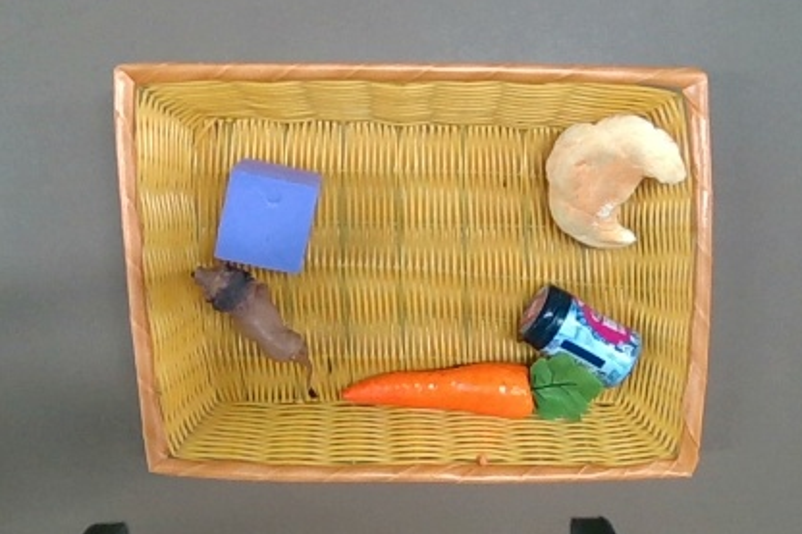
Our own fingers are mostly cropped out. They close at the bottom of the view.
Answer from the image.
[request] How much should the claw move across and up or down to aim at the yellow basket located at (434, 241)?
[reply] 1.5 inches to the right, then 1.0 inches up
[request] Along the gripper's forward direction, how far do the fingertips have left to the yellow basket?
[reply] Roughly 15.9 inches
